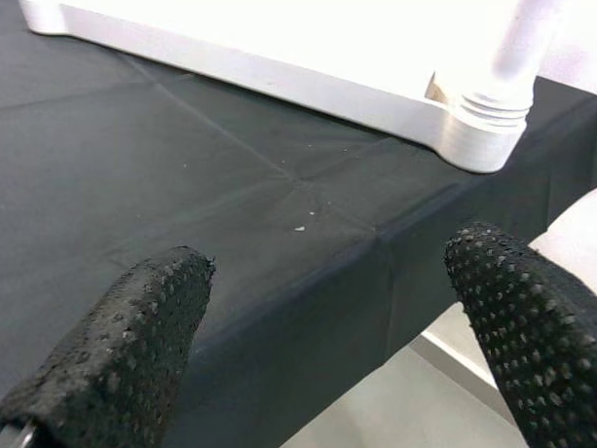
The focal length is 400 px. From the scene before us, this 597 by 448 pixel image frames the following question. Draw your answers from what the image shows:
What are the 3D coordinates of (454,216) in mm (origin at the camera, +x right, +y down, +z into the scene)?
(109, -5, 271)

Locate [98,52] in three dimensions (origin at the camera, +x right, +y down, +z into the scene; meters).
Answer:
(-0.197, -0.169, 0.385)

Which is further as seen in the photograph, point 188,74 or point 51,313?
point 188,74

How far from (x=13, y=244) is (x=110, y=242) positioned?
4.4 centimetres

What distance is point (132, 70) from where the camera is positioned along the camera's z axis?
0.361m

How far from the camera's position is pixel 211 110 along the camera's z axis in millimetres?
321

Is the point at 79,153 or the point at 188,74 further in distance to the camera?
the point at 188,74

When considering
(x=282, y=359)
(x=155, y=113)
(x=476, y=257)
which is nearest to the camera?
(x=476, y=257)

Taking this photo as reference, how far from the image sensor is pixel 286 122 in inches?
12.60

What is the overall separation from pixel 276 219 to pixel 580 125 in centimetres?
35.4

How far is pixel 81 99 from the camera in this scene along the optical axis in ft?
1.018

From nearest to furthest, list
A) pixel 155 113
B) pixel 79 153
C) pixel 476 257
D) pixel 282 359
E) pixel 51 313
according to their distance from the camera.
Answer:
pixel 476 257, pixel 51 313, pixel 282 359, pixel 79 153, pixel 155 113

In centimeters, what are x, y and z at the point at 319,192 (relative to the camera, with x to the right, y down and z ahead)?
(1.4, -2.0, 25.0)

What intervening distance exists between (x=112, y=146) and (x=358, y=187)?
168mm

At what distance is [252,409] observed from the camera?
0.631 feet

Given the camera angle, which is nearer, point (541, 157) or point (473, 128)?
point (473, 128)

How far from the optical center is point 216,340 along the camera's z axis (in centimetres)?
16.8

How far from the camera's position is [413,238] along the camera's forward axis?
0.244 m

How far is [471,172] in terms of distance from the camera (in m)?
0.291

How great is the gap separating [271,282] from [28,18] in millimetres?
394

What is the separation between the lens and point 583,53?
48.8 cm

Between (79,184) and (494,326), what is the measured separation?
0.762 ft

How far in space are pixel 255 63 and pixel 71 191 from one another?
175mm
